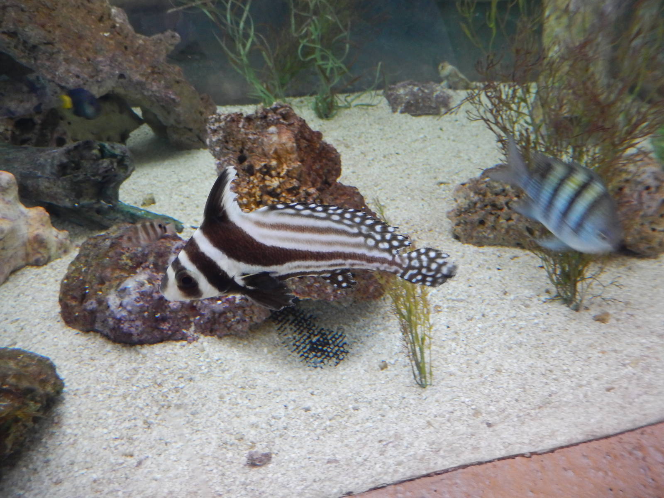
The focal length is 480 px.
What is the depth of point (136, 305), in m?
0.515
